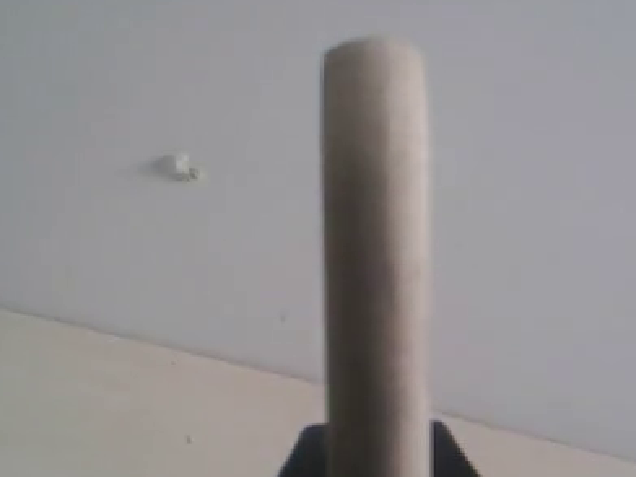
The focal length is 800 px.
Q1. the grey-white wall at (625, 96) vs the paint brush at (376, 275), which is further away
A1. The grey-white wall.

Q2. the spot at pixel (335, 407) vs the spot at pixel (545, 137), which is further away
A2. The spot at pixel (545, 137).

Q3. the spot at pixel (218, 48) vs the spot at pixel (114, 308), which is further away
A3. The spot at pixel (114, 308).

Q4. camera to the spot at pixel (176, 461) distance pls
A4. About 436 millimetres.

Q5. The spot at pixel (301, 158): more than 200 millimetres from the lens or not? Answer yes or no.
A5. Yes.

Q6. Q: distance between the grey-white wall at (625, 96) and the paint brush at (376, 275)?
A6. About 394 millimetres.

